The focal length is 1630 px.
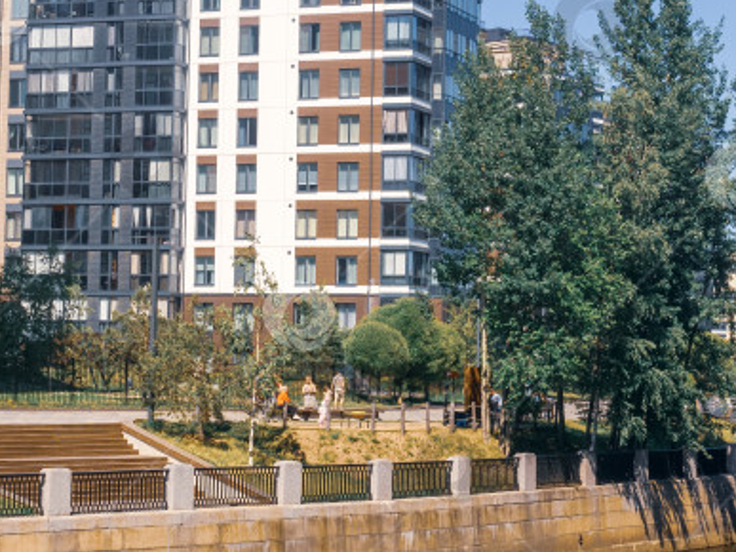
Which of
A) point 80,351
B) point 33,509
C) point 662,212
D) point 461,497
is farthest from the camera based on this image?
point 80,351

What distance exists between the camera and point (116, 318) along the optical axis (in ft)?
209

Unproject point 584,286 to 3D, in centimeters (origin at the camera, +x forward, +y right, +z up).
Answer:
(4515, 601, -29)

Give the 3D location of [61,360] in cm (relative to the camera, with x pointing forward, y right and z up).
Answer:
(7134, -1325, -365)

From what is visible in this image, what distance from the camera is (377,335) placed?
66326 millimetres

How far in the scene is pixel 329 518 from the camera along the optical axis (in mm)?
38156

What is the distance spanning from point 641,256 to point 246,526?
16.0 metres

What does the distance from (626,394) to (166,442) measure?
13.2 metres

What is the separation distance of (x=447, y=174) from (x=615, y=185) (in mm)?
6636

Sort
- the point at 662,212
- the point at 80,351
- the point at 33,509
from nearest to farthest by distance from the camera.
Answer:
the point at 33,509 → the point at 662,212 → the point at 80,351

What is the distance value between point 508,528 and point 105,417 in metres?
14.0

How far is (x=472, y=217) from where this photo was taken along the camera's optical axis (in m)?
49.6

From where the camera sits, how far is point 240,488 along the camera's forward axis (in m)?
38.0

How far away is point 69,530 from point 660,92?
82.1 ft

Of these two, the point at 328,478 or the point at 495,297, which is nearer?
the point at 328,478

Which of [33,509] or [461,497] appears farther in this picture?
[461,497]

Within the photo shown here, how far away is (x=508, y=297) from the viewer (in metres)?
46.4

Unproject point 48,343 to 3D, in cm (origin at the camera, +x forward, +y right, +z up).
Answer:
(7120, -1380, -290)

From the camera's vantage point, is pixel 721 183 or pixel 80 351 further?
pixel 80 351

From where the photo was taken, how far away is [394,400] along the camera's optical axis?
2848 inches

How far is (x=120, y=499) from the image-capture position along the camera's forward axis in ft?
115

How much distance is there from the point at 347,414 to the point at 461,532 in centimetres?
1535

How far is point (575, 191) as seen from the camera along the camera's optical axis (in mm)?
45719
